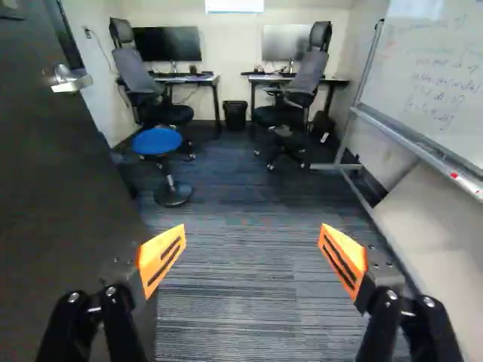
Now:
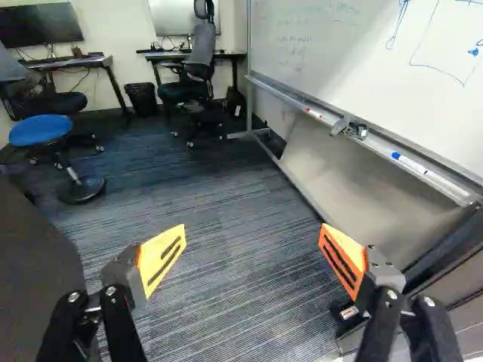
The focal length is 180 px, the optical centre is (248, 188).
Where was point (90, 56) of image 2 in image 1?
[203, 74]
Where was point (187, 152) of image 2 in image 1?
[266, 175]
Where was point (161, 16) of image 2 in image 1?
[271, 41]
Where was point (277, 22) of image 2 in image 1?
[419, 57]
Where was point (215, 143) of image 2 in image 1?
[296, 171]
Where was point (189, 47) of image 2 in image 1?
[289, 71]
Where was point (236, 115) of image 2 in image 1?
[321, 141]
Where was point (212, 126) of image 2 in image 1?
[295, 151]
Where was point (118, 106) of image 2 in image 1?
[213, 119]
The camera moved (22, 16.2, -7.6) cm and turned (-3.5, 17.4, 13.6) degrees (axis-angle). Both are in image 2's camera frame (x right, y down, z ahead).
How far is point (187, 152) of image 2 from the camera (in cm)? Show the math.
In image 1: (266, 175)
Lens distortion: small
Without the rotation = (266, 175) rotated by (3.5, -17.4, -13.6) degrees = (206, 166)
Shift in x = 206 - 187 = 19 px
Pixels from centre = 206 - 248 = -42 px
Depth = (focal length * move right - pixels from centre * move ahead) / shift = (180 * 22 - (-42) * (-7.6)) / 19 = (3960 - 319.2) / 19 = 3640.8 / 19 = 191.6 cm
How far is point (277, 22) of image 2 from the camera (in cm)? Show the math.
In image 1: (419, 57)
Lens distortion: too large to triangulate
Estimated depth: about 114.1 cm
